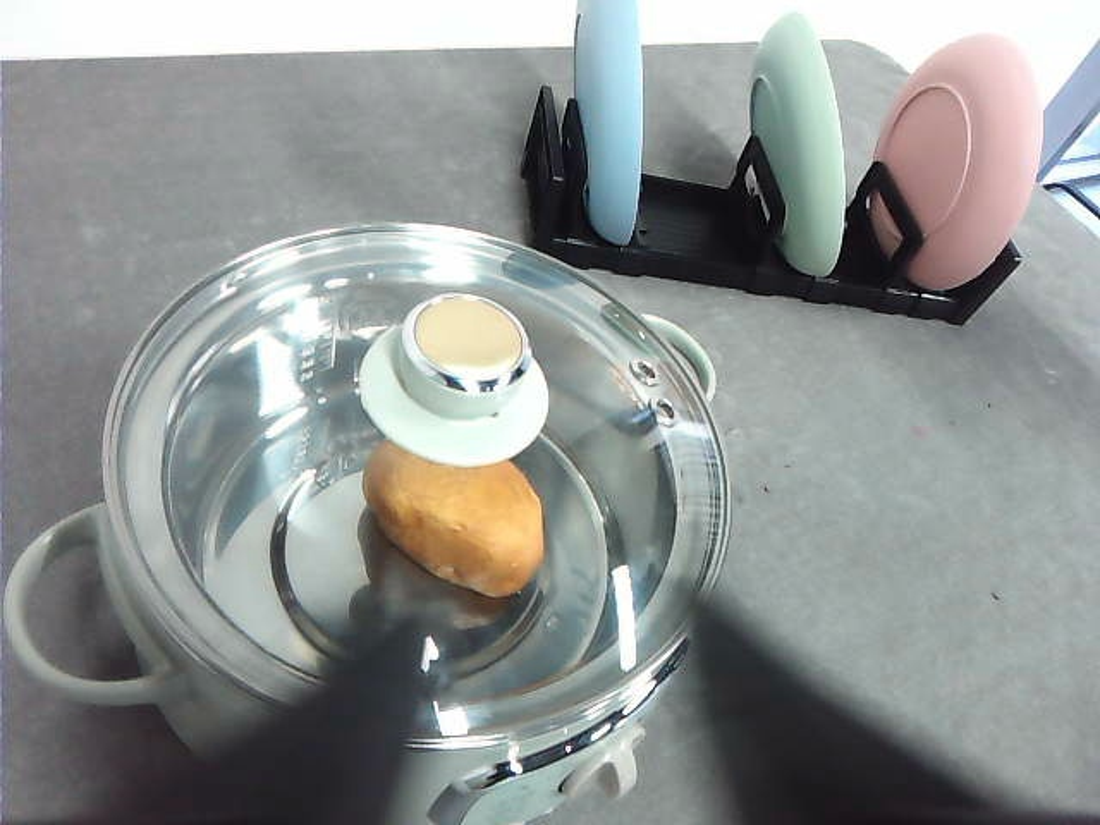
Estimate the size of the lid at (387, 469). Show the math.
Actual size: about 23.8 cm
Endpoints: (116, 391), (717, 566)
Size in pixels = sqrt((717 - 116)^2 + (566 - 391)^2) = 626 px
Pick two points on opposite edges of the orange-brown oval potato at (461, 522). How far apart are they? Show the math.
Actual size: about 8.0 cm
Endpoints: (370, 508), (542, 535)
Size in pixels = sqrt((542 - 370)^2 + (535 - 508)^2) = 174 px
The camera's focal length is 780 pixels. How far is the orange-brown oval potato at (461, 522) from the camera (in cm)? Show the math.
Distance from the camera = focal length * actual size / size in pixels = 780 * 8.0 / 174 = 35.9 cm
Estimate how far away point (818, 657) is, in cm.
45.9
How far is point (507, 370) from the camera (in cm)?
27.2
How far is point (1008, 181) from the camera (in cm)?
56.6
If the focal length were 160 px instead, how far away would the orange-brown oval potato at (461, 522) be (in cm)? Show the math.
Distance from the camera = focal length * actual size / size in pixels = 160 * 8.0 / 174 = 7.4 cm
